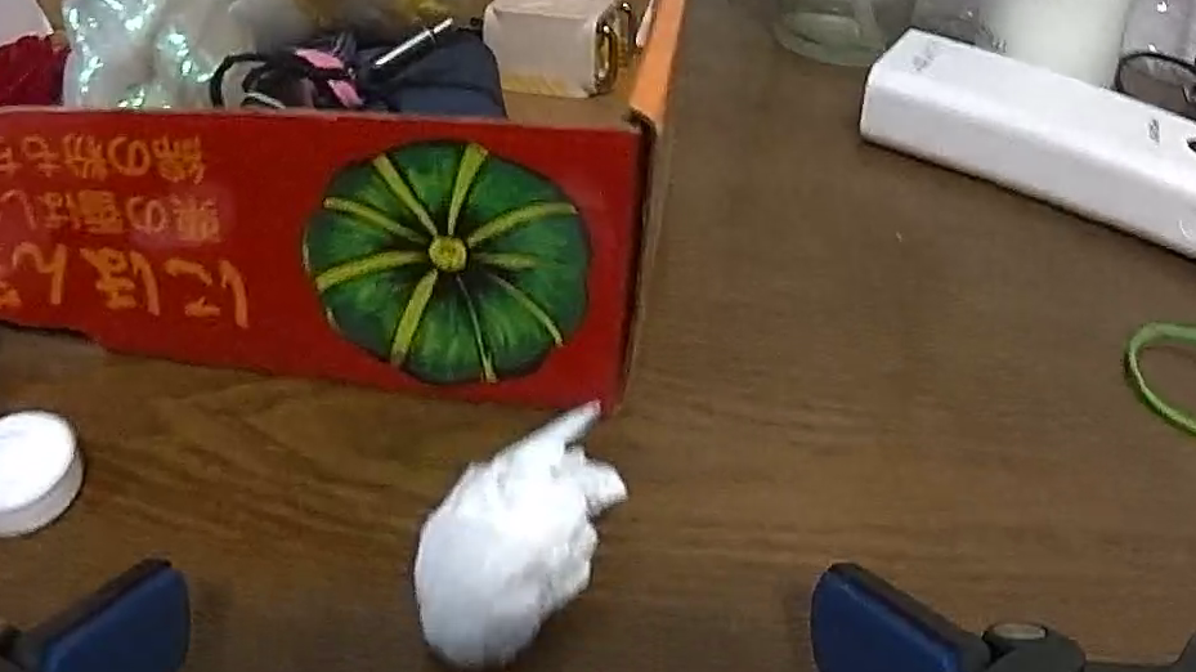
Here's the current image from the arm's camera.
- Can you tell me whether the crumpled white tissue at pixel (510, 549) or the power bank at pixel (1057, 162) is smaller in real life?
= crumpled white tissue
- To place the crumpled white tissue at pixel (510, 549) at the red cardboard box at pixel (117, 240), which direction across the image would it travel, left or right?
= left
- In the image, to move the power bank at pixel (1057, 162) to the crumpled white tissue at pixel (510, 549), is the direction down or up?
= down
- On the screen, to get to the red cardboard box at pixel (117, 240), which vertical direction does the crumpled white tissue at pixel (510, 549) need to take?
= up
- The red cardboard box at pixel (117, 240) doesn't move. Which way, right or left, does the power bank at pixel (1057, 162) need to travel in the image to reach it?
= left
